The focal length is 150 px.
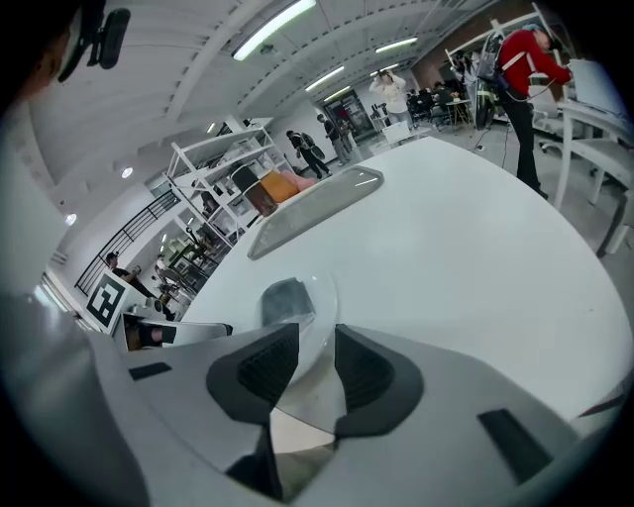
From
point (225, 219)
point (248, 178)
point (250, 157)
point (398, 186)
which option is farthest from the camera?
point (250, 157)

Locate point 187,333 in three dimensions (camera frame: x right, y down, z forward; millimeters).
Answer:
(-154, 101, 133)

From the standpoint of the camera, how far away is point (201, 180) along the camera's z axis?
143.1 cm

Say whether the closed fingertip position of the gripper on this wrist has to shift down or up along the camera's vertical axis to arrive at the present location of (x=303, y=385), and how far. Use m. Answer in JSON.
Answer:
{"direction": "down", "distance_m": 0.056}

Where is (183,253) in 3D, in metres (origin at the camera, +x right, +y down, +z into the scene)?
(-2.528, 0.066, 2.309)

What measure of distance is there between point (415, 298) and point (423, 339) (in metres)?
0.033

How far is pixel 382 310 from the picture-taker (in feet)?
0.374

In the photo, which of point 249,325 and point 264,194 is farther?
point 264,194

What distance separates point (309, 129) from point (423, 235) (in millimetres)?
6615

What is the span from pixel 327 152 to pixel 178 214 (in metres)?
7.412

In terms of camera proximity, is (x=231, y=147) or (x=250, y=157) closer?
(x=231, y=147)

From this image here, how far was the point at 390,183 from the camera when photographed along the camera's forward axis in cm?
25.6

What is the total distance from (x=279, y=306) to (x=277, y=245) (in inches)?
7.39

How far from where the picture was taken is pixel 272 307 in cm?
15.6

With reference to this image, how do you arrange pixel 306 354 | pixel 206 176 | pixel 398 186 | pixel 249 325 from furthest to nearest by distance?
pixel 206 176 > pixel 398 186 > pixel 249 325 > pixel 306 354

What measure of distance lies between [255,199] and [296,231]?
1.248ft

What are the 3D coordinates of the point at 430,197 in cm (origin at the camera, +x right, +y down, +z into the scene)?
(15.9, -7.3, 17.3)

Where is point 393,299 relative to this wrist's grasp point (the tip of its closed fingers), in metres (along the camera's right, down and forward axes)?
(0.072, -0.011, 0.009)

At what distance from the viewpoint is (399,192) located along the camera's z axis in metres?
0.221

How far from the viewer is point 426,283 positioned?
0.352 feet

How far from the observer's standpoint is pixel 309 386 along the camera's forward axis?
93 millimetres

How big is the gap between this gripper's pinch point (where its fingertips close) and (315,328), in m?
0.034

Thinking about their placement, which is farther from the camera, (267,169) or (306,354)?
(267,169)

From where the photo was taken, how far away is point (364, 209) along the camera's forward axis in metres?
0.243

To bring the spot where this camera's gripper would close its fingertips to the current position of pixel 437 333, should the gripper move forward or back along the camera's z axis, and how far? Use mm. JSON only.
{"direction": "back", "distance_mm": 28}

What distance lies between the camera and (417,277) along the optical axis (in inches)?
4.56

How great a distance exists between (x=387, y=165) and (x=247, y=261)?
0.439 meters
